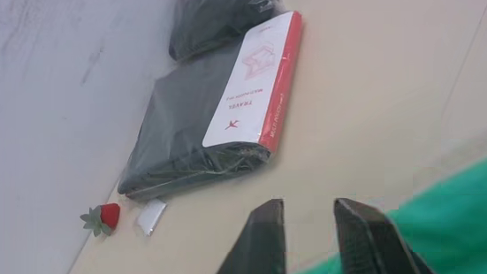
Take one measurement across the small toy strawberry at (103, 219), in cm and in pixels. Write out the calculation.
Physical size ≈ 4.4 cm
Edges: (84, 224), (118, 217)
Size in the image = √((118 − 84)² + (224 − 217)²) = 35 px
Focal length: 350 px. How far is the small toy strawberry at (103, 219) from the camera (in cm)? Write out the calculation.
Depth = focal length × physical size / size in the image = 350 × 4.4 / 35 = 44.0 cm
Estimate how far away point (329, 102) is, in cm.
27.4
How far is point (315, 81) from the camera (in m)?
0.296
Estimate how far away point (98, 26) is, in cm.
41.9
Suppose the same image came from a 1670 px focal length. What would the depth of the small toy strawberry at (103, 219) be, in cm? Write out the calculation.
Depth = focal length × physical size / size in the image = 1670 × 4.4 / 35 = 209.9 cm
